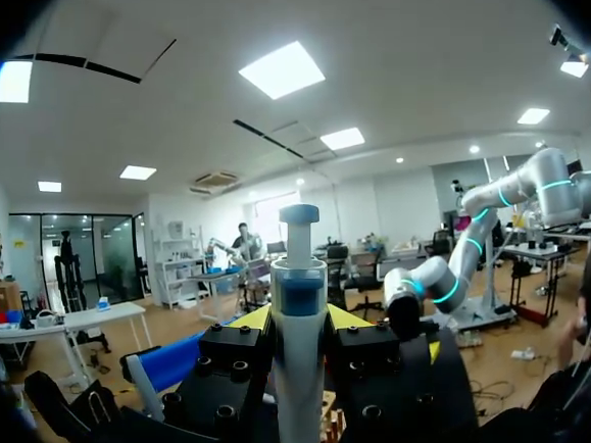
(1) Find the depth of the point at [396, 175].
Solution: 489 centimetres
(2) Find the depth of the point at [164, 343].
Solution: 214 centimetres
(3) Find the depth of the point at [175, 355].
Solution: 29 centimetres
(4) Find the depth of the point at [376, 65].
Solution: 157 centimetres
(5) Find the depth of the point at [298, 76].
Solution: 164 centimetres
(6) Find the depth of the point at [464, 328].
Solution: 143 centimetres
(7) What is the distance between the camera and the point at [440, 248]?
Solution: 388 centimetres
